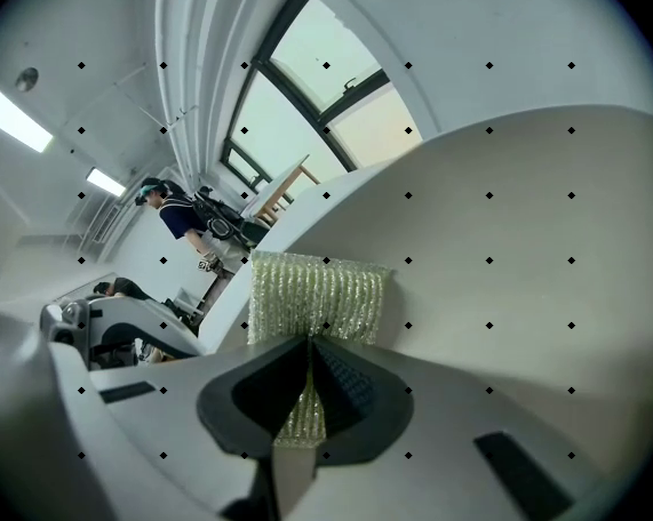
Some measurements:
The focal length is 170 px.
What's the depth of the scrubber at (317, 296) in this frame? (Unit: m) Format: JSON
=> {"value_m": 0.117}
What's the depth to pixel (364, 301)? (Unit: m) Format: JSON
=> {"value_m": 0.120}
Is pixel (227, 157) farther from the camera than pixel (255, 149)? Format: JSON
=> {"value": true}
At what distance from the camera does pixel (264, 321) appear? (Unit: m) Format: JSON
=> {"value_m": 0.116}
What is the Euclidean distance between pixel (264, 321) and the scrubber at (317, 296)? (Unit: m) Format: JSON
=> {"value_m": 0.042}
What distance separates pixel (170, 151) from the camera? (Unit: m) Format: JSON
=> {"value_m": 2.641}
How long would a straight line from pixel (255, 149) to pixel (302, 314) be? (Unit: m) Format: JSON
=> {"value_m": 2.939}
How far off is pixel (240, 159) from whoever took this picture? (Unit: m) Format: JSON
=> {"value_m": 2.613}
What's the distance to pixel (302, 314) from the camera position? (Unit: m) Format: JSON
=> {"value_m": 0.117}
